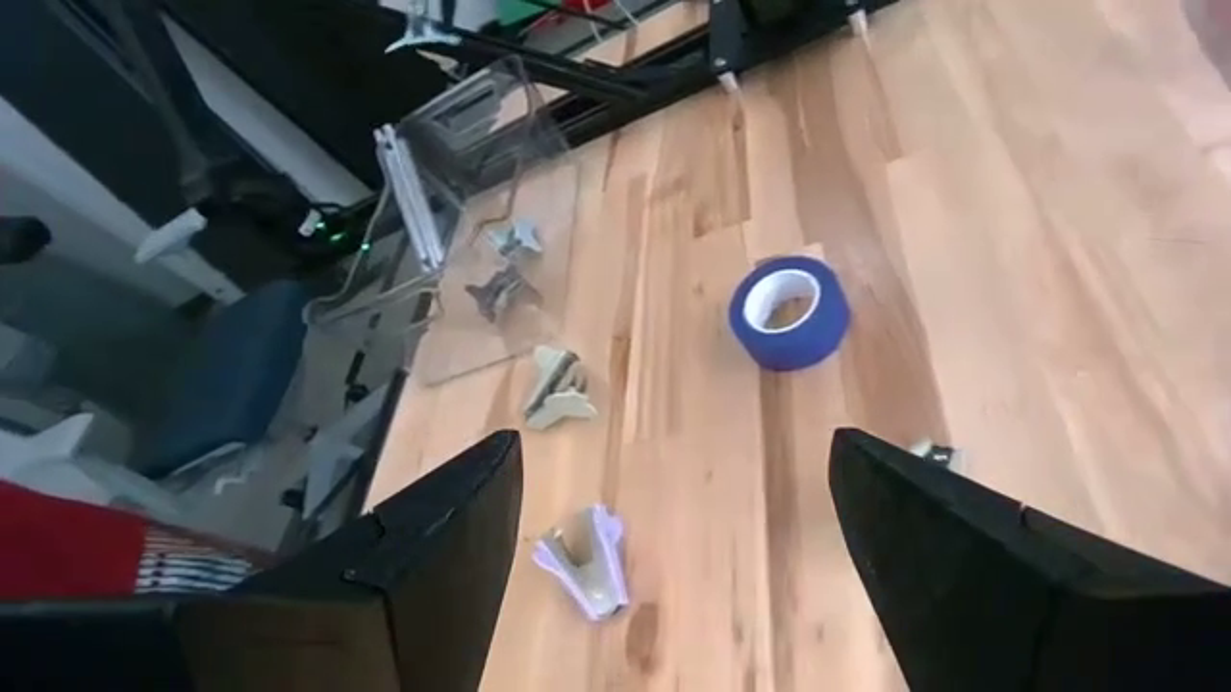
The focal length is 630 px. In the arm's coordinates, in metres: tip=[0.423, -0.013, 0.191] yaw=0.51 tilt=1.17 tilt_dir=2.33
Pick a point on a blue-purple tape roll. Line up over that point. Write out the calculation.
Blue-purple tape roll: at (793, 346)
Where the gripper would land: below the picture
Error right in the picture: about -0.011 m
Error up in the picture: about 0.163 m
Picture right, in the arm's axes = (cos(yaw), sin(yaw)) = (cos(0.51), sin(0.51)) = (0.873, 0.488)
Picture up, in the arm's axes = (-sin(yaw), cos(yaw)) = (-0.488, 0.873)
Move = error right * picture right + error up * picture up = -0.011 * (0.873, 0.488) + 0.163 * (-0.488, 0.873) = (-0.089, 0.137) m
Goal = tip + move = (0.423, -0.013) + (-0.089, 0.137) = (0.334, 0.124) m
Distance to move = sqrt((-0.089)^2 + 0.137^2) = 0.163 m
Lined up already (within 0.02 m)? 0.163 >= 0.02, so no
